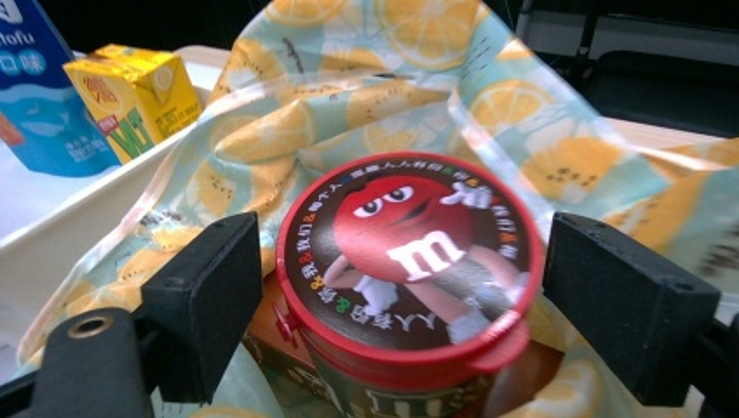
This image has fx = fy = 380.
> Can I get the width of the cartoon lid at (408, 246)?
5.8 centimeters
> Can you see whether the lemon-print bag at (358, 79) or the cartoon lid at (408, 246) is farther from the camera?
the lemon-print bag
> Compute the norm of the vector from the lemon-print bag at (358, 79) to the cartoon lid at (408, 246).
11.0 centimeters
